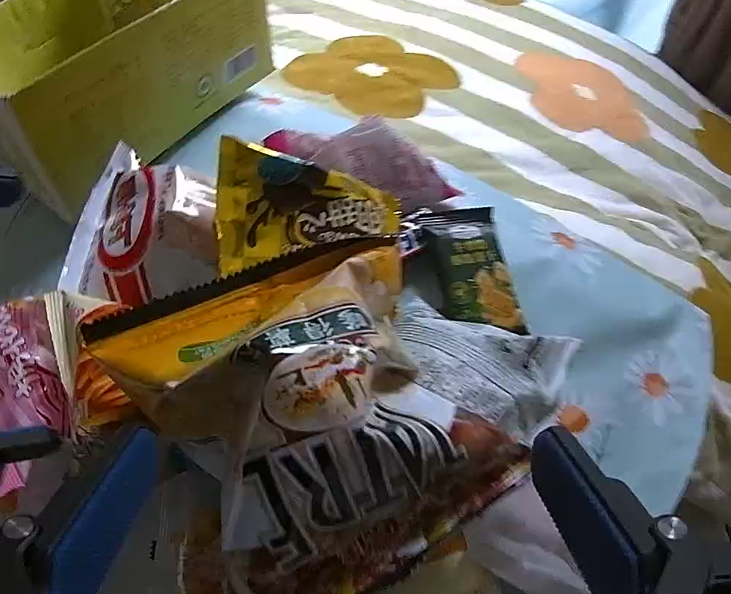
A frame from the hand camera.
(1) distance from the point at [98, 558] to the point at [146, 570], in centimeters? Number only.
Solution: 14.5
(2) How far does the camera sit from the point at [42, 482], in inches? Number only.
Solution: 6.2
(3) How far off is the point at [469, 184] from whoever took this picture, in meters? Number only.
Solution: 0.352
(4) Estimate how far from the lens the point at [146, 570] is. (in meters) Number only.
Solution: 0.176
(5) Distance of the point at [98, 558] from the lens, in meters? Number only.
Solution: 0.070
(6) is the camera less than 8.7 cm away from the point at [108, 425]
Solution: no
